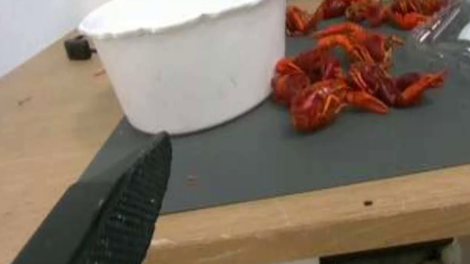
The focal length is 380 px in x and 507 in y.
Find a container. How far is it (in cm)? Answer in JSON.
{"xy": [190, 45], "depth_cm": 33.4}
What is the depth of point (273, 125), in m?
0.360
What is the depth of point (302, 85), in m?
0.368
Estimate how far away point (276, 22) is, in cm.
38.6
